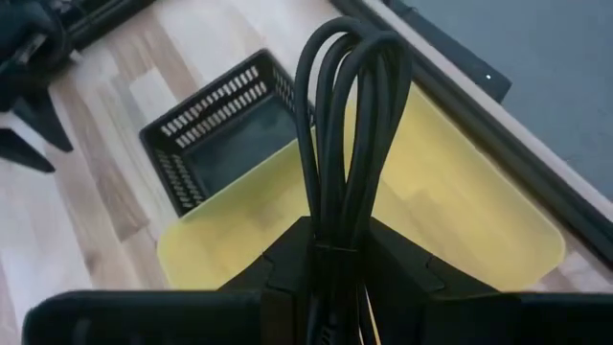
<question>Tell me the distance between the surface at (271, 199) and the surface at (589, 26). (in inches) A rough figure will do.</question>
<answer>55</answer>
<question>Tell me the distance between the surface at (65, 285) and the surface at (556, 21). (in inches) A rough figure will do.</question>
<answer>61</answer>
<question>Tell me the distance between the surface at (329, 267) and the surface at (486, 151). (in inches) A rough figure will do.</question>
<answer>11</answer>
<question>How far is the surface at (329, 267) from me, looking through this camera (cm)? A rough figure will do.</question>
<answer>9</answer>
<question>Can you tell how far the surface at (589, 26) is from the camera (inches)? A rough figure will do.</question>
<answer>43</answer>
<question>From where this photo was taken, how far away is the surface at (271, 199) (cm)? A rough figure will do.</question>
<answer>31</answer>
